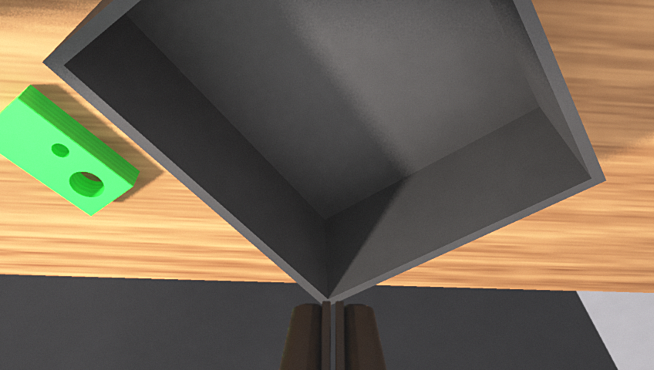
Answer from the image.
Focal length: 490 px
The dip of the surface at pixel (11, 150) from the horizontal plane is 0°.
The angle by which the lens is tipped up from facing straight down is 39°.
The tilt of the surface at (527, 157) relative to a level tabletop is 90°.
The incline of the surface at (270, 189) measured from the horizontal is 90°.
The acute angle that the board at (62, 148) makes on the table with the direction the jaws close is 54°.
